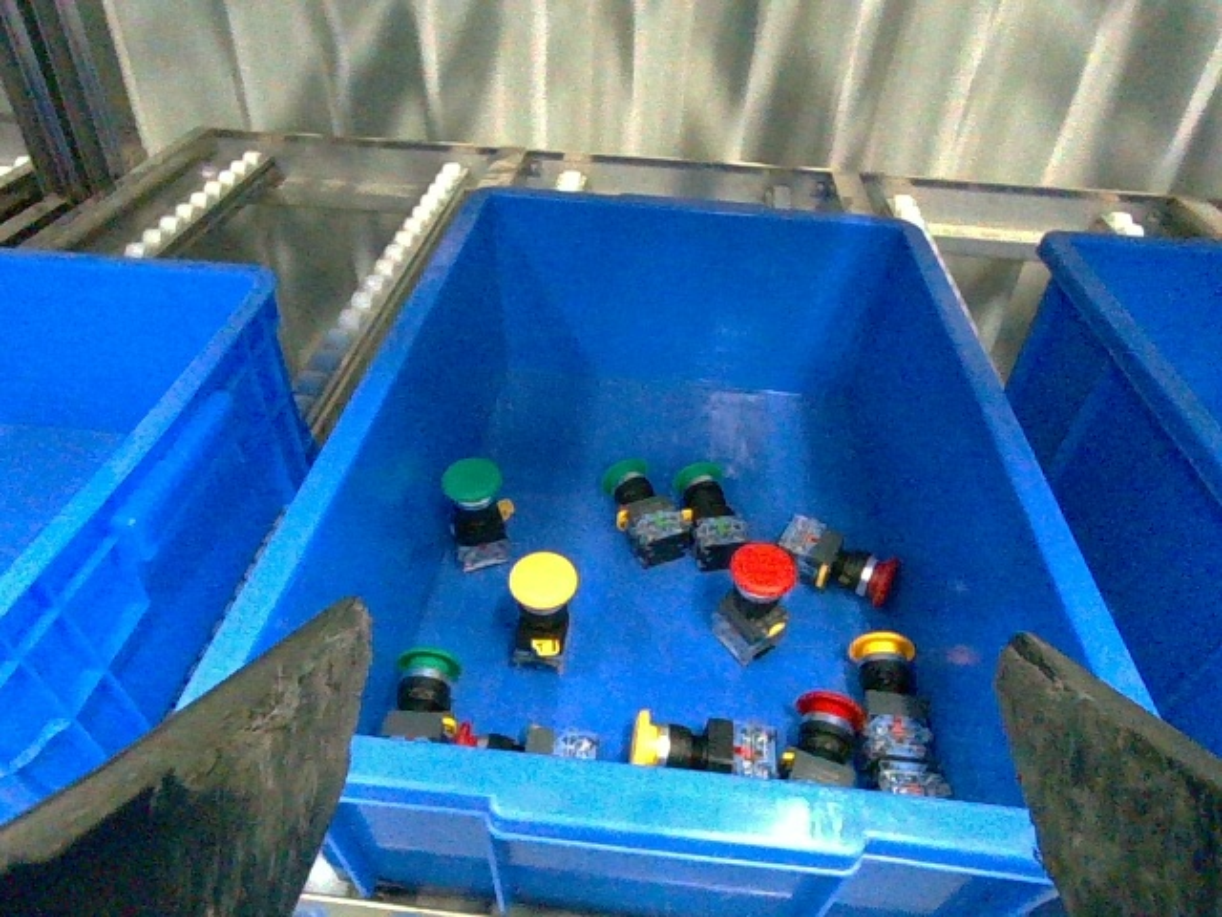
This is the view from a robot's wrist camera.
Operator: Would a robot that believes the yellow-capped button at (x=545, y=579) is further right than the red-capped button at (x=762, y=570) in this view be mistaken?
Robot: yes
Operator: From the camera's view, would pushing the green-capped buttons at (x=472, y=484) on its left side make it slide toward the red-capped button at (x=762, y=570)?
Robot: yes
